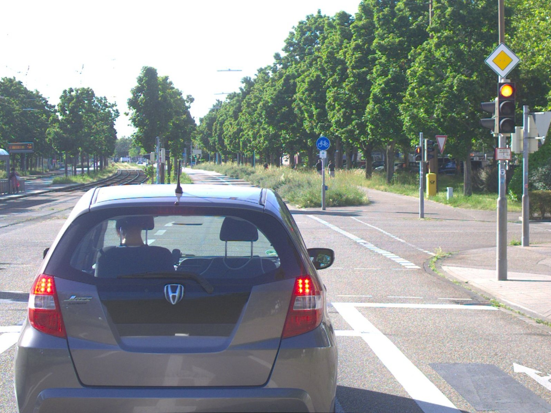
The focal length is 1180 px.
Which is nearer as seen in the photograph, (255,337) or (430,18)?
(255,337)

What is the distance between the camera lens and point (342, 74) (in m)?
78.6

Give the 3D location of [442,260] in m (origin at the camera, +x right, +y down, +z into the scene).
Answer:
(3.36, 1.08, 23.81)

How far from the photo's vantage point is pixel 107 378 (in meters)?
5.67

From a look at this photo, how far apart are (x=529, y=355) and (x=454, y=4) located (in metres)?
45.6

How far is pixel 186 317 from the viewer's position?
5.74m

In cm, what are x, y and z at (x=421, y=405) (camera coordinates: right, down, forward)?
(103, 140, 837)

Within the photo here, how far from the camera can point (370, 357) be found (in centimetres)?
1079

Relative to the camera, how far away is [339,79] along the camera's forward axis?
257 ft

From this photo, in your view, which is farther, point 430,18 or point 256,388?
point 430,18

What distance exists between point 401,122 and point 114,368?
61272 millimetres

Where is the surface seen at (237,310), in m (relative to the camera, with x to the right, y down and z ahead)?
(-0.18, 0.50, 5.72)

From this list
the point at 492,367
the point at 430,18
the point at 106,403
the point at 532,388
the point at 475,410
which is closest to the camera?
the point at 106,403

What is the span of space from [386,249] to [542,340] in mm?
15611

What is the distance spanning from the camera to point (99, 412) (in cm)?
569

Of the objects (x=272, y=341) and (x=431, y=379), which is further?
(x=431, y=379)

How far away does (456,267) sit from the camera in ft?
72.6

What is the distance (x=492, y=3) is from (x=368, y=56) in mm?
22392

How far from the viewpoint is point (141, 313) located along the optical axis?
573 cm

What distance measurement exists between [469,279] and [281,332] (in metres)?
14.6

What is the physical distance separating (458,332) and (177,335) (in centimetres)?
748

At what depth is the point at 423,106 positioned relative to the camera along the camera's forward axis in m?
55.6

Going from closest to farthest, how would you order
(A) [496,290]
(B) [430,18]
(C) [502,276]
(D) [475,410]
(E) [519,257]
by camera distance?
(D) [475,410]
(A) [496,290]
(C) [502,276]
(E) [519,257]
(B) [430,18]
